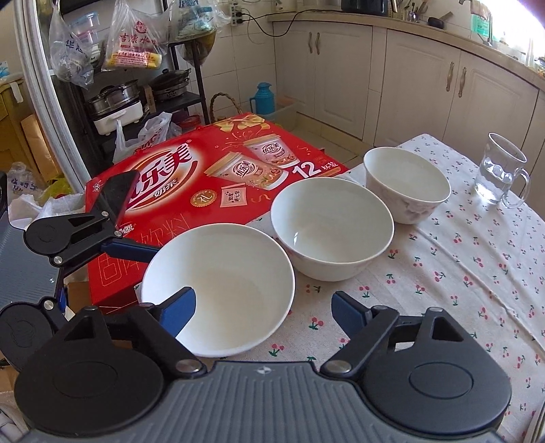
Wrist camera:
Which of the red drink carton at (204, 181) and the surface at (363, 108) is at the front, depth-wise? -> red drink carton at (204, 181)
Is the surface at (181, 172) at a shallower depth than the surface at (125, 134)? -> Yep
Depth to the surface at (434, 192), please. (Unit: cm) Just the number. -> 24.8
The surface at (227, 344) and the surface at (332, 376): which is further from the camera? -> surface at (227, 344)
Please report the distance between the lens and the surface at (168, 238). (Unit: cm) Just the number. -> 30.9
